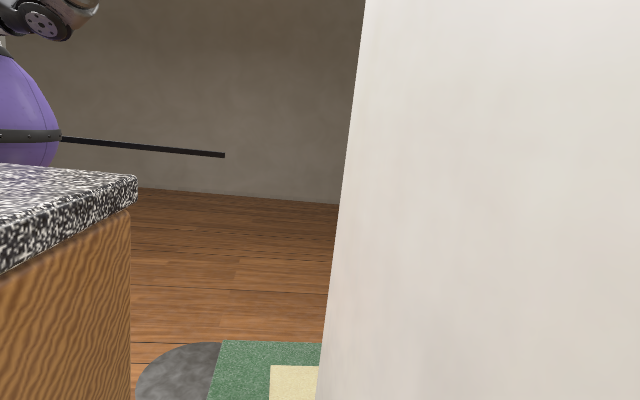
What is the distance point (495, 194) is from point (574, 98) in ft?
0.11

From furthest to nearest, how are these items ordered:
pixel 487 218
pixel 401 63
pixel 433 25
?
pixel 401 63
pixel 433 25
pixel 487 218

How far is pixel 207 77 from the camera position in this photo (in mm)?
4163

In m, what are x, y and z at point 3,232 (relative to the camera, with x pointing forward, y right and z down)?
(0.229, -0.216, 0.022)

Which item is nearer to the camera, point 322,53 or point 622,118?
point 622,118

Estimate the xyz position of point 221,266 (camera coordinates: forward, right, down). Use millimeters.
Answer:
(2300, -674, 455)

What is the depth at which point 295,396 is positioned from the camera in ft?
4.05

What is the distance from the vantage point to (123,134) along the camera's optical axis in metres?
4.20

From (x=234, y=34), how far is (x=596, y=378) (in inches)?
182.97

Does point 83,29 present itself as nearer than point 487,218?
No

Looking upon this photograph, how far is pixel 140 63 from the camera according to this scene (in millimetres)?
4048

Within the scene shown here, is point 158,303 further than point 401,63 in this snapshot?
Yes

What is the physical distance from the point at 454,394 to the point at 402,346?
0.159ft

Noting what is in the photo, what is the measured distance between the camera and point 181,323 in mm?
1624

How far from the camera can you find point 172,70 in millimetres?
4103

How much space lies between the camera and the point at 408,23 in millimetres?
199

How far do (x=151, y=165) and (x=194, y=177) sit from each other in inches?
21.50

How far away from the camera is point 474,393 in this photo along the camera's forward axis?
108mm

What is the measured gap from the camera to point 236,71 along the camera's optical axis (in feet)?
13.73

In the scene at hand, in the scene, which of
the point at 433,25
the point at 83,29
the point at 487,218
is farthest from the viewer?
the point at 83,29

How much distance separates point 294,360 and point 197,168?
11.422 ft

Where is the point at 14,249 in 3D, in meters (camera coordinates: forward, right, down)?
(0.240, -0.218, 0.035)

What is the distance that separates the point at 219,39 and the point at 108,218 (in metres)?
4.31
